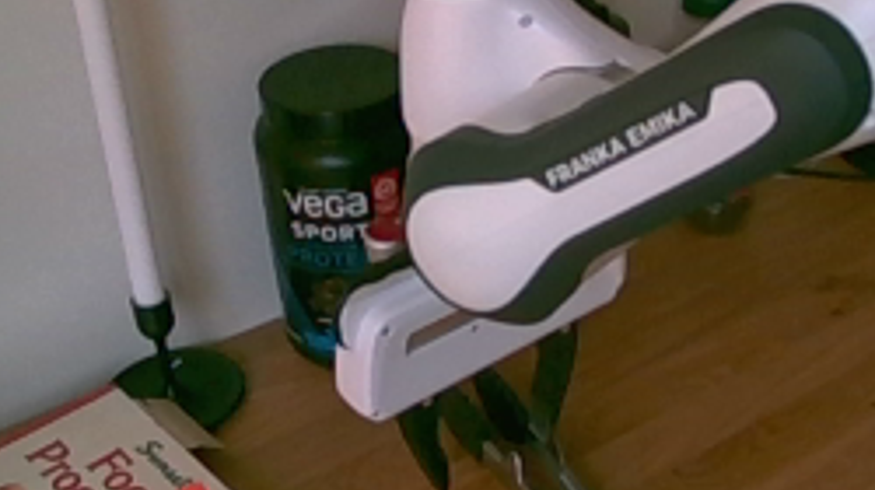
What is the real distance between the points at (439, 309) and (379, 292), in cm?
3.8
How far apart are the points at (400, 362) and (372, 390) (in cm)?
2.2
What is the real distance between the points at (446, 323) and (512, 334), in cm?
5.5
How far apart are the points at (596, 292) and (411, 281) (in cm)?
14.3
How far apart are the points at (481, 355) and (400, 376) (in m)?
0.06
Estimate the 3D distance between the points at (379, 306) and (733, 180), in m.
0.29
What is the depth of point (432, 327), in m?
0.81
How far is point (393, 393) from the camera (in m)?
0.81
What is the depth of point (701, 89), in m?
0.56
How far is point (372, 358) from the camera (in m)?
0.79
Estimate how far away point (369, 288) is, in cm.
77.7
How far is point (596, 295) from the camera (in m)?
0.90
